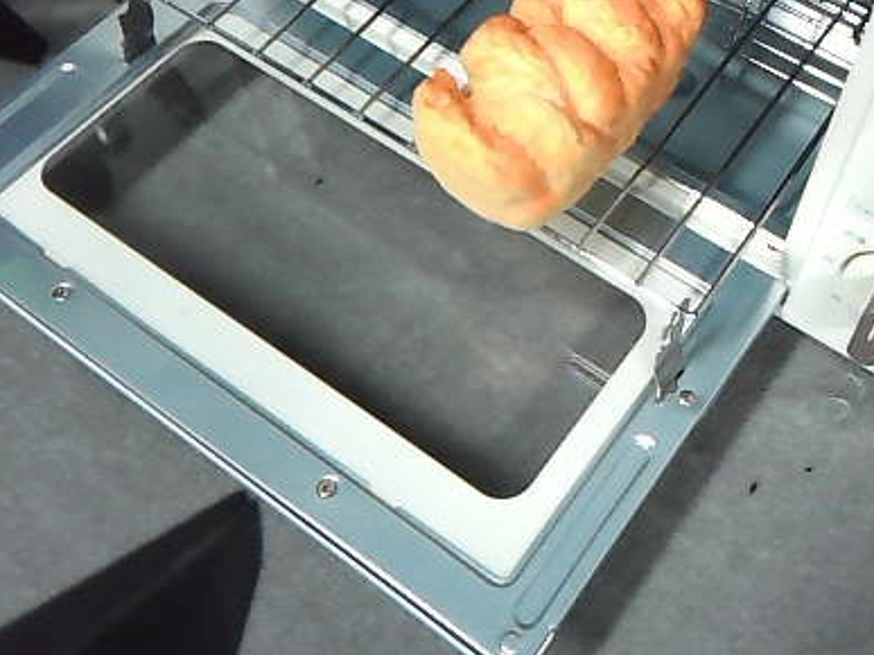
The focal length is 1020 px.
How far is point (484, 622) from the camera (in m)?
0.299
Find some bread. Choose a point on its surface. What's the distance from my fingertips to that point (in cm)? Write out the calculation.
Where the fingertips would meet: pixel (583, 521), depth: about 12.3 cm
Bread: pixel (574, 66), depth: about 30.3 cm
Ahead = object depth - fingertip depth = 30.3 - 12.3 = 18.0 cm
Right of the fingertips: about -0.1 cm
Down from the fingertips: about -9.2 cm
Total distance = sqrt(ahead^2 + right^2 + down^2) = sqrt(18.0^2 + (-0.1)^2 + (-9.2)^2) = 20.2 cm
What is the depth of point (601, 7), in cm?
31.3
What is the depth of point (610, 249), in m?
0.381
